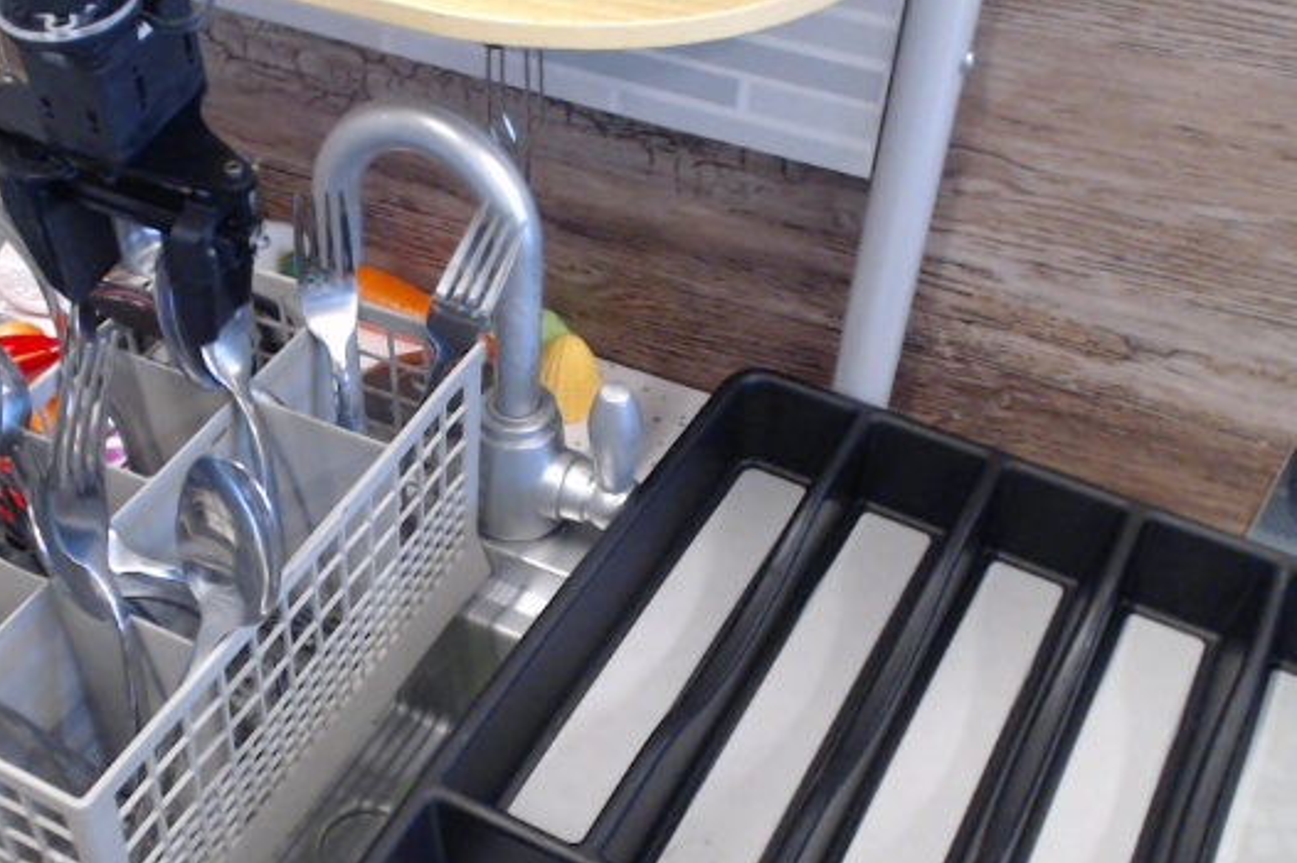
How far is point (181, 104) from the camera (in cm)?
45.3
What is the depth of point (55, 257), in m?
0.487
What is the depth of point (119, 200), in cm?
46.1
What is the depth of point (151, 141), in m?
0.446
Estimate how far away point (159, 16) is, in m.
0.428
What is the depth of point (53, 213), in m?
0.478
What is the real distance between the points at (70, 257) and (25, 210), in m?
0.026
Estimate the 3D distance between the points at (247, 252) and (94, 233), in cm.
8.0
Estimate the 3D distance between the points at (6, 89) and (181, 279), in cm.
8.0
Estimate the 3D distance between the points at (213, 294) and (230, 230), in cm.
2.3
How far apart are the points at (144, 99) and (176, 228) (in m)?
0.037
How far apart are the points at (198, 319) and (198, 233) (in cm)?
3.6
